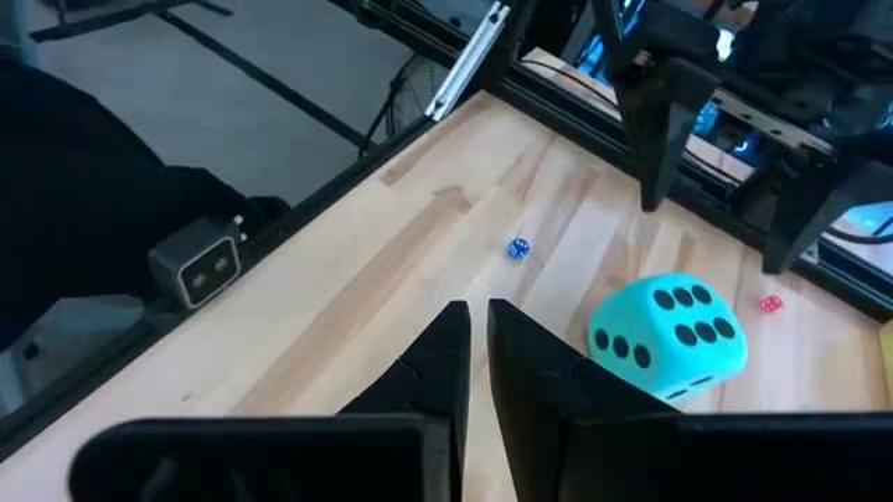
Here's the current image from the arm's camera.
<question>Measure how far the small blue ball at <519, 248> is from the gripper's fingertips.</question>
<answer>32 cm</answer>
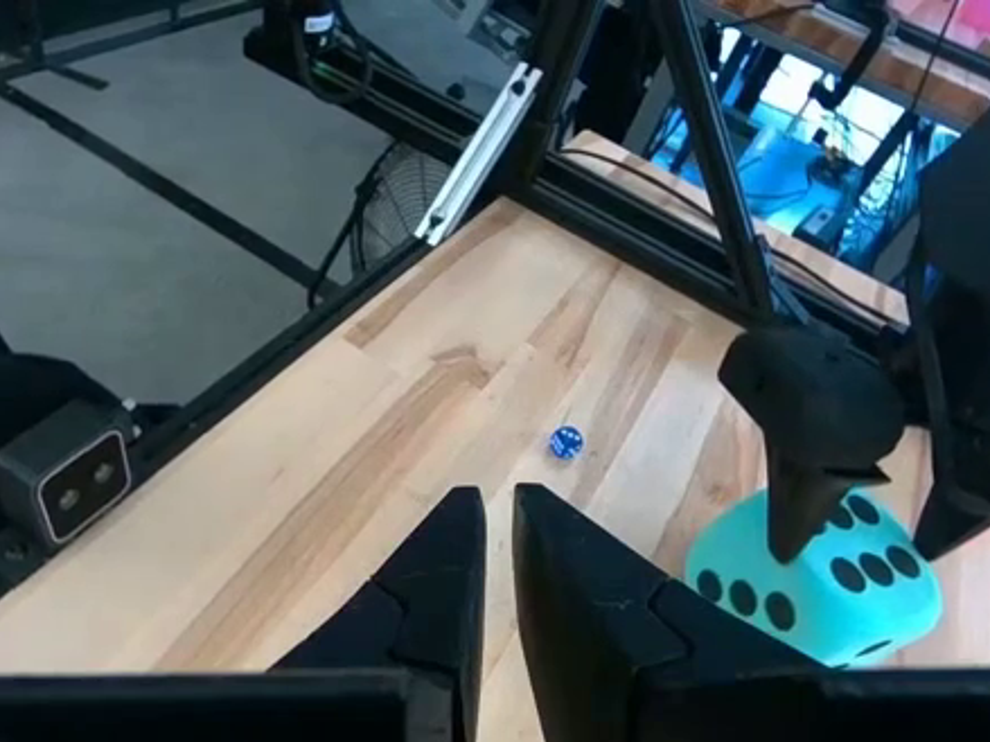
<question>Measure how far the small blue ball at <564, 438> is from the gripper's fingertips.</question>
<answer>33 cm</answer>
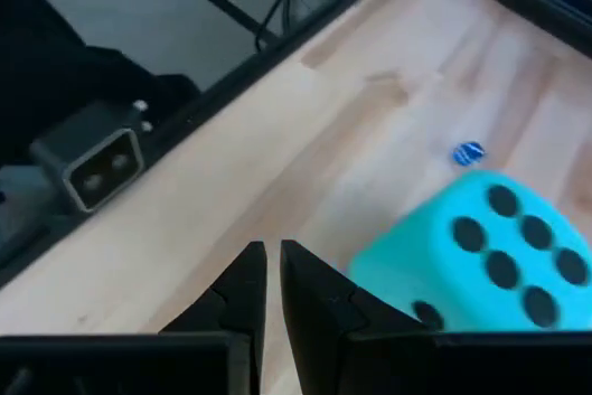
<question>Measure how far the teal die at <482, 266> is from the gripper's fingertips.</question>
<answer>10 cm</answer>
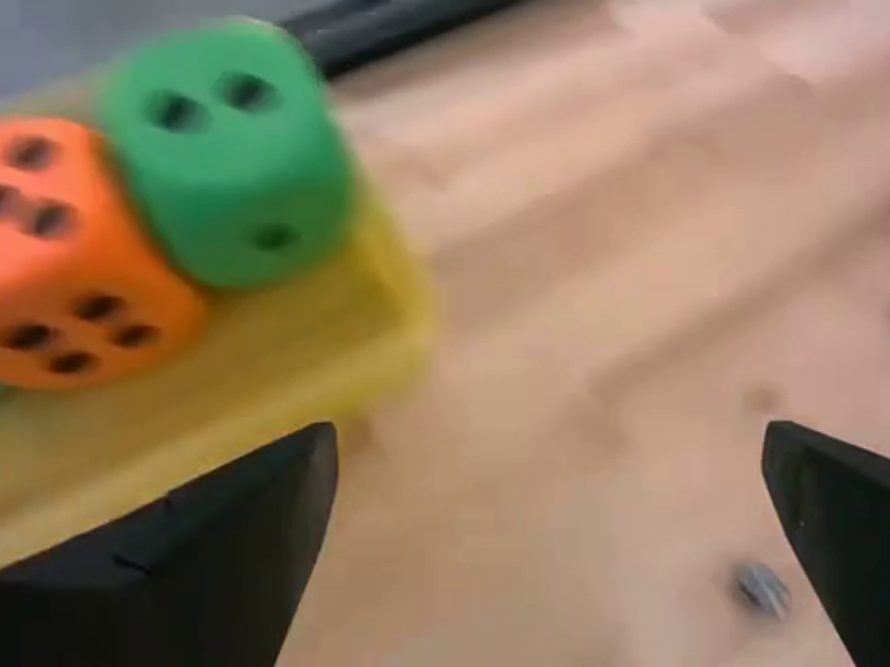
<question>Measure how far the orange die at <43, 295> is from the gripper's fingertips.</question>
<answer>20 cm</answer>
